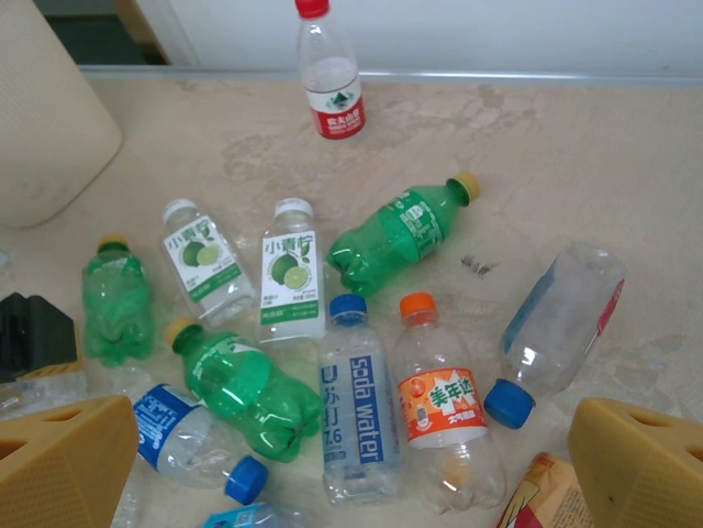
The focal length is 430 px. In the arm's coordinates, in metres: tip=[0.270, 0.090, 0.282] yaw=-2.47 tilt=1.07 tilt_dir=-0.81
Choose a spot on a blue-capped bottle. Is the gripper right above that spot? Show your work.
Blue-capped bottle: at (359, 433)
Where the gripper would land: (414, 512)
Gap right in the image ≈ -0.031 m
Gap up in the image ≈ 0.043 m
Image right, in the arm's axes = (cos(yaw), sin(yaw)) = (cos(-2.47), sin(-2.47)) = (-0.783, -0.622)
Image up, in the arm's axes = (-sin(yaw), cos(yaw)) = (0.622, -0.783)
Move = gap right · image right + gap up · image up = -0.031 · (-0.783, -0.622) + 0.043 · (0.622, -0.783) = (0.051, -0.014) m
Goal = tip + move = (0.270, 0.090) + (0.051, -0.014) = (0.321, 0.076) m
Length of the move = √(0.051² + (-0.014)²) = 0.053 m
Lined up (within 0.02 m)? 0.053 ≥ 0.02, so no
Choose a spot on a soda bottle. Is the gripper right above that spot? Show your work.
Soda bottle: at (455, 461)
Where the gripper would land: (414, 512)
Gap right in the image ≈ 0.032 m
Gap up in the image ≈ 0.026 m
Image right, in the arm's axes = (cos(yaw), sin(yaw)) = (cos(-2.47), sin(-2.47)) = (-0.783, -0.622)
Image up, in the arm's axes = (-sin(yaw), cos(yaw)) = (0.622, -0.783)
Move = gap right · image right + gap up · image up = 0.032 · (-0.783, -0.622) + 0.026 · (0.622, -0.783) = (-0.009, -0.040) m
Goal = tip + move = (0.270, 0.090) + (-0.009, -0.040) = (0.261, 0.050) m
Length of the move = √((-0.009)² + (-0.040)²) = 0.041 m
Lined up (within 0.02 m)? 0.041 ≥ 0.02, so no
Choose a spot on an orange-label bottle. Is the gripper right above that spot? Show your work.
Orange-label bottle: at (441, 400)
Where the gripper would land: (414, 512)
Gap right in the image ≈ 0.026 m
Gap up in the image ≈ 0.062 m
Image right, in the arm's axes = (cos(yaw), sin(yaw)) = (cos(-2.47), sin(-2.47)) = (-0.783, -0.622)
Image up, in the arm's axes = (-sin(yaw), cos(yaw)) = (0.622, -0.783)
Move = gap right · image right + gap up · image up = 0.026 · (-0.783, -0.622) + 0.062 · (0.622, -0.783) = (0.018, -0.065) m
Goal = tip + move = (0.270, 0.090) + (0.018, -0.065) = (0.288, 0.025) m
Length of the move = √(0.018² + (-0.065)²) = 0.067 m
Lined up (within 0.02 m)? 0.067 ≥ 0.02, so no
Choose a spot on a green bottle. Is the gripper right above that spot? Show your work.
Green bottle: at (409, 228)
Where the gripper would land: (414, 512)
Gap right in the image ≈ 0.015 m
Gap up in the image ≈ 0.213 m
Image right, in the arm's axes = (cos(yaw), sin(yaw)) = (cos(-2.47), sin(-2.47)) = (-0.783, -0.622)
Image up, in the arm's axes = (-sin(yaw), cos(yaw)) = (0.622, -0.783)
Move = gap right · image right + gap up · image up = 0.015 · (-0.783, -0.622) + 0.213 · (0.622, -0.783) = (0.121, -0.176) m
Goal = tip + move = (0.270, 0.090) + (0.121, -0.176) = (0.391, -0.086) m
Length of the move = √(0.121² + (-0.176)²) = 0.214 m
Lined up (within 0.02 m)? 0.214 ≥ 0.02, so no
